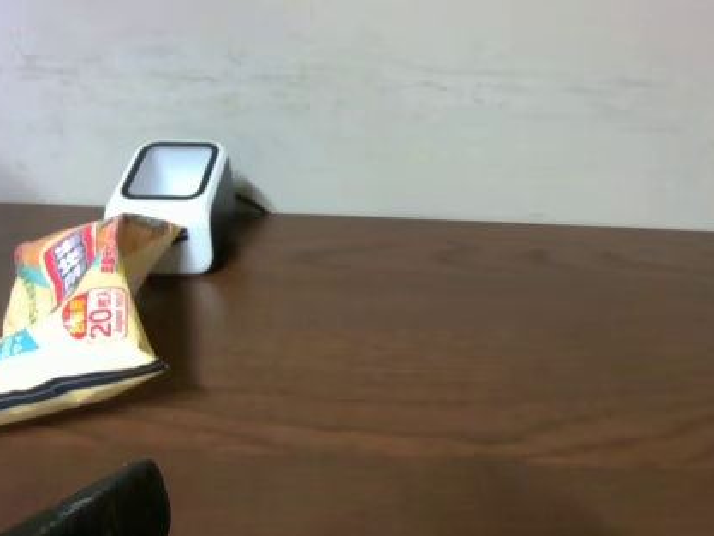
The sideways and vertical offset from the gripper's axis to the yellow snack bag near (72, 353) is 0.205 metres to the left and 0.079 metres down.
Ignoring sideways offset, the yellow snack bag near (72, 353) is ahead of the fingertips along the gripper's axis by 0.192 metres.
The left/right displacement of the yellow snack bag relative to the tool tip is 0.205 metres to the left.
